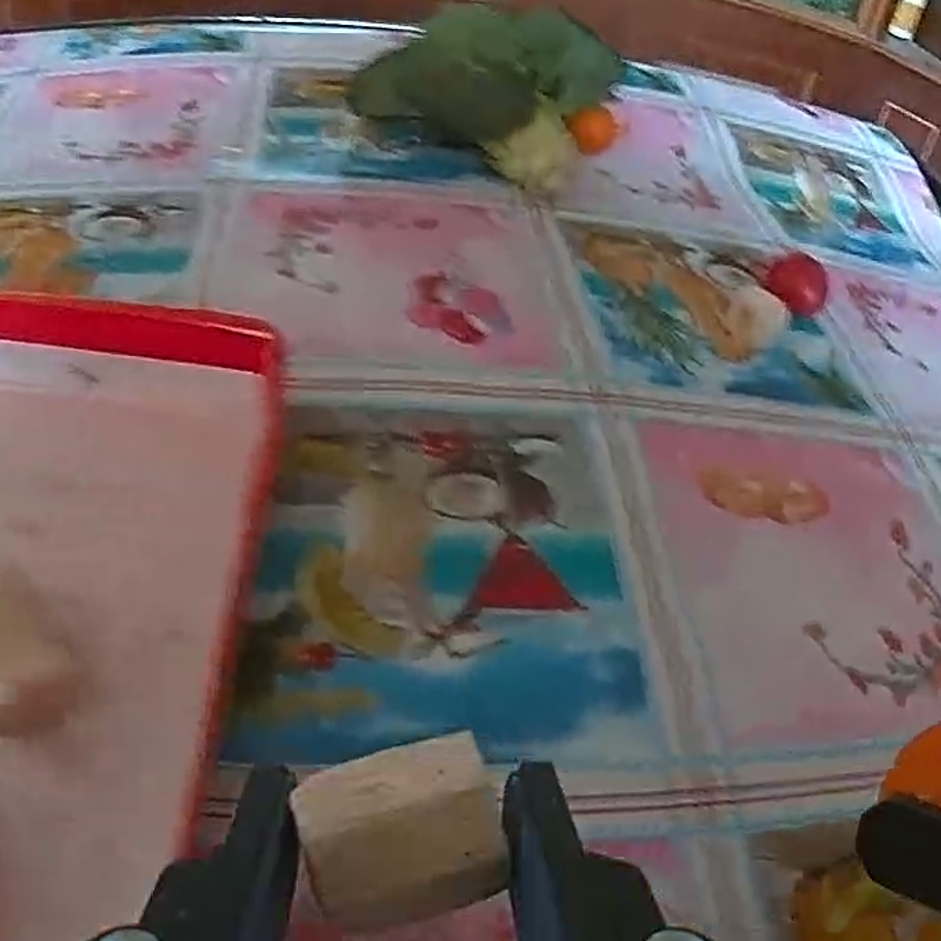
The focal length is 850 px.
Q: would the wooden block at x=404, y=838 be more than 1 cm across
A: yes
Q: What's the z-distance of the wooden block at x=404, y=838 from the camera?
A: 10.0 cm
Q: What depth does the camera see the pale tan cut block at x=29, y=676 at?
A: 17.5 cm
